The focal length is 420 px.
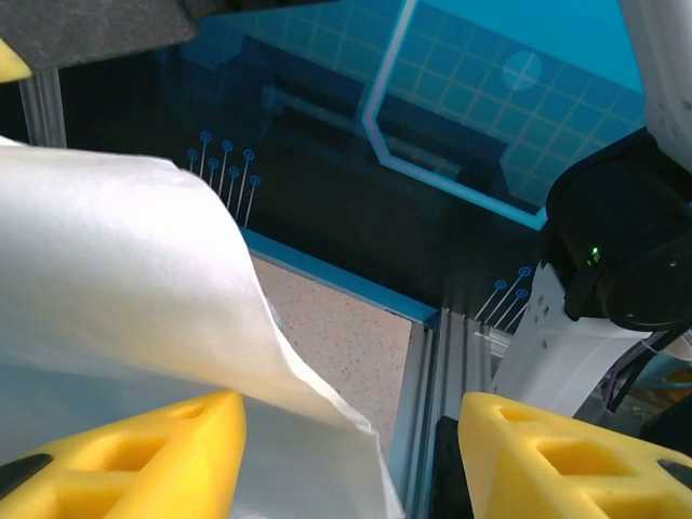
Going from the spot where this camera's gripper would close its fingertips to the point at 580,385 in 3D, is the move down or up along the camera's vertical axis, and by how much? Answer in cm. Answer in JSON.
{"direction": "down", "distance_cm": 5.4}

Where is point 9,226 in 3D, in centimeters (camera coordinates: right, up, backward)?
(-5.7, 0.6, -7.1)

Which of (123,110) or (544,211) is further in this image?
(123,110)

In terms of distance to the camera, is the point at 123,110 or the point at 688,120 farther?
the point at 123,110

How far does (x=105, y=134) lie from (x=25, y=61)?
29.22 inches

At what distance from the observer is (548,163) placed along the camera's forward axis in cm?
54.4

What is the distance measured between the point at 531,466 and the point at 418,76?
537 mm

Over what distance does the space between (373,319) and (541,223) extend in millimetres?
280

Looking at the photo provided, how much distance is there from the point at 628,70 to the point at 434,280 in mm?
377

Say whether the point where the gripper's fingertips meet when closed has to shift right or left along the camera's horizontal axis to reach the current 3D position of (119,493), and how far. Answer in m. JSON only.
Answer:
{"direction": "left", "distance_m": 0.032}

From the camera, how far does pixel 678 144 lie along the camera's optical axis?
20.6 cm

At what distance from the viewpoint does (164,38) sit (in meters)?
0.081

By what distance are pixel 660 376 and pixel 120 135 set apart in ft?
3.091

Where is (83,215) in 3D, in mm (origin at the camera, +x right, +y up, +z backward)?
(-46, 8, -73)

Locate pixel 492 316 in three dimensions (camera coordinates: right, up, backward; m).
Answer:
(0.246, -0.096, -0.705)

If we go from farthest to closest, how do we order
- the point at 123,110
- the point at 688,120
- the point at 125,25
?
1. the point at 123,110
2. the point at 688,120
3. the point at 125,25

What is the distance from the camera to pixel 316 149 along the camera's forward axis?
0.617m

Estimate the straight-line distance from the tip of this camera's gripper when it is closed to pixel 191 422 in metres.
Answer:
0.035

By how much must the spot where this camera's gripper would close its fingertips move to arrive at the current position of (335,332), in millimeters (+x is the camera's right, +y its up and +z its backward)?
(-16, -72, -515)

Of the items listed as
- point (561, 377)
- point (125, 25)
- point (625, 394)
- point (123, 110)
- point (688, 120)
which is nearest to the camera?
point (125, 25)

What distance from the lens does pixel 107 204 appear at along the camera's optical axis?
7.5cm

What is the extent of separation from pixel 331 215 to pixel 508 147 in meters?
0.278

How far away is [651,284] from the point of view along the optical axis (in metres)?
0.208

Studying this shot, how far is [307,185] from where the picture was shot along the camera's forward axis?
65.4 centimetres

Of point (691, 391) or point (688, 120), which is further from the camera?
point (691, 391)

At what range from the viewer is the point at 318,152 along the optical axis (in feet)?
2.033

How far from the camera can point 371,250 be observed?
692 millimetres
